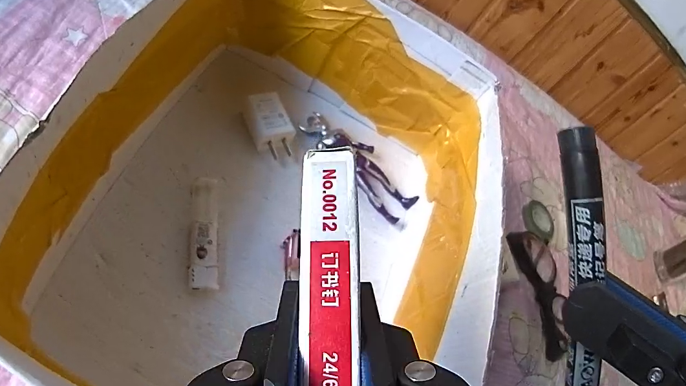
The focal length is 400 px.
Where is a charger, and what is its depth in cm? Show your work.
Location: (270, 125)
Endpoints: (250, 134), (289, 118)
Apparent span = sqrt((289 - 250)^2 + (134 - 118)^2) = 42 px
Real span ≈ 3.3 cm
Distance from the camera = focal length * real span / apparent span = 400 * 3.3 / 42 = 31.4 cm
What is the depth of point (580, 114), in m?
0.602
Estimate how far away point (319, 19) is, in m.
0.300
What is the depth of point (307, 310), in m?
0.091
